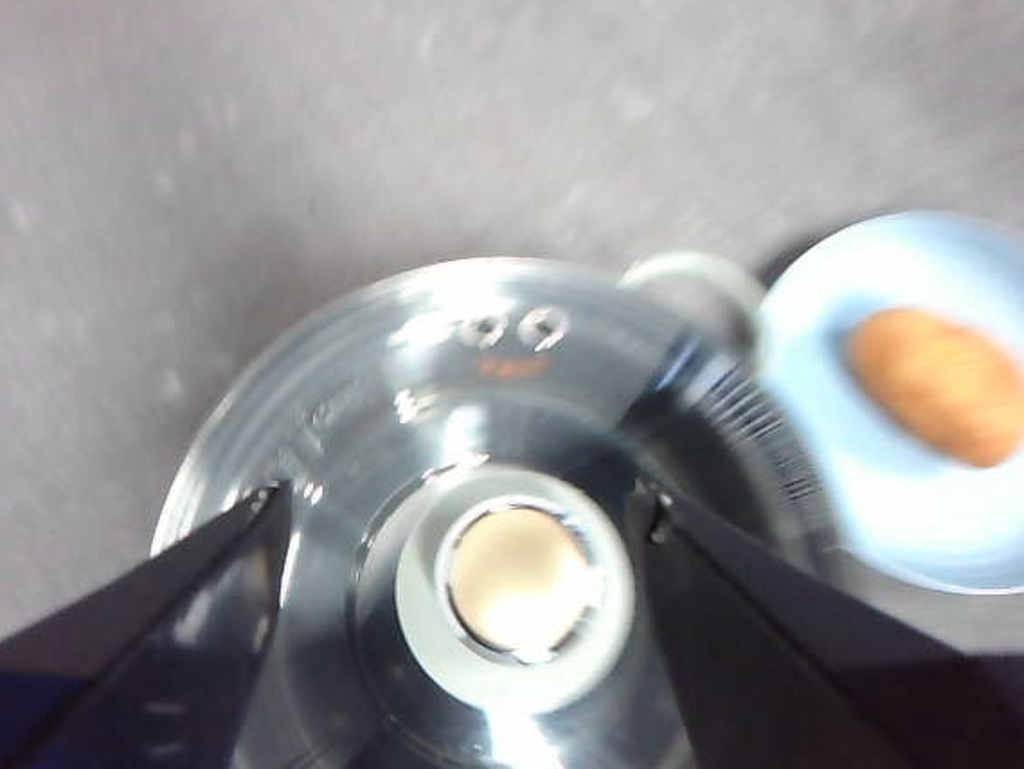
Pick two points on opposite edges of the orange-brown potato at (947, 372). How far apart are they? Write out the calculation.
Actual span ≈ 5.7 cm
Opposite edges: (905, 427), (978, 334)
Span in the image = sqrt((978 - 905)^2 + (427 - 334)^2) = 118 px
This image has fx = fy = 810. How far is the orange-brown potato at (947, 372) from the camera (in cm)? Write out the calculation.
Distance = focal length * actual span / span in the image = 810 * 5.7 / 118 = 39.1 cm
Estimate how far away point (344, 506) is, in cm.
35.0
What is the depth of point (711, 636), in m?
0.10
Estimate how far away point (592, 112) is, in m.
0.51
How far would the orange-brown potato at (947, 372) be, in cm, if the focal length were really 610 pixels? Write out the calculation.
Distance = focal length * actual span / span in the image = 610 * 5.7 / 118 = 29.5 cm
